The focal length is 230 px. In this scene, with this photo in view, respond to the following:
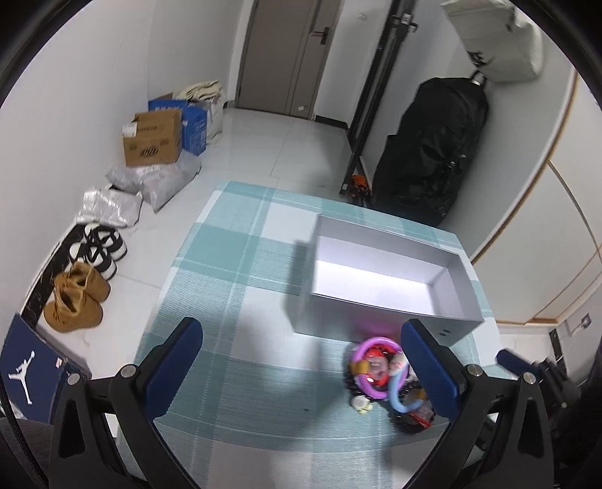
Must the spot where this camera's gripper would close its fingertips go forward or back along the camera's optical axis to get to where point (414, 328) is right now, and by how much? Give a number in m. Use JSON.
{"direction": "back", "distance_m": 0.038}

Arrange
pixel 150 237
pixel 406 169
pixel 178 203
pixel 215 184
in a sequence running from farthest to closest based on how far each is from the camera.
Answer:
pixel 215 184, pixel 178 203, pixel 150 237, pixel 406 169

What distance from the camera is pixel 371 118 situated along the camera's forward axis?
2.875 ft

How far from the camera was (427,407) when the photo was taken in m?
0.147

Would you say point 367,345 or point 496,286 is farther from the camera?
point 496,286

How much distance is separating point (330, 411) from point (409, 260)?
184 millimetres

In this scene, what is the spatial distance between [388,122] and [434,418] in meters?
1.225

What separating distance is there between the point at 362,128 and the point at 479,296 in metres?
0.952

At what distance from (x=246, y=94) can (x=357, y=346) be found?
8.444 ft

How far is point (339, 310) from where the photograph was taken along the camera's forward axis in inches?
6.52

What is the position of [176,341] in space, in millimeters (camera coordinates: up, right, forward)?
(-34, -50, 79)

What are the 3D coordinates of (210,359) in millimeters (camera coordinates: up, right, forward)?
(-82, -72, 164)

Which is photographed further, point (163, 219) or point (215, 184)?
point (215, 184)

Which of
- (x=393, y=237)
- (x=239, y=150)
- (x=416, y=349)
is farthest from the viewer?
(x=239, y=150)

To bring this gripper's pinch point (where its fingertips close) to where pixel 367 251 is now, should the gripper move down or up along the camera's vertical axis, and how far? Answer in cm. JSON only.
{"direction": "up", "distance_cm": 4.1}

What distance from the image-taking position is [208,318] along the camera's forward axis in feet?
0.615

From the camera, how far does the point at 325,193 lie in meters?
1.180

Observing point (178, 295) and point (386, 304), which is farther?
point (386, 304)

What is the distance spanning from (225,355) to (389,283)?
7.81 inches

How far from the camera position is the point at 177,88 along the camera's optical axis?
1.025 metres

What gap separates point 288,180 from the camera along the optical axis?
119.0 cm

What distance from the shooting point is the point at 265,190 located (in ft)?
1.107

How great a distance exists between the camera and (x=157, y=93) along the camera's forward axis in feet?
2.822

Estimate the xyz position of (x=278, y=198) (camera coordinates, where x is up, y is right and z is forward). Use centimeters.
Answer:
(8.5, -3.1, 33.1)

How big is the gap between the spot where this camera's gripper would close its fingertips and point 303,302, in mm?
53

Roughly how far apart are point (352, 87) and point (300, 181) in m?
1.523

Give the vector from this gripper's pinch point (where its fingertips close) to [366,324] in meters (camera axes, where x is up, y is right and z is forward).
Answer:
(-0.021, 0.054, 0.047)
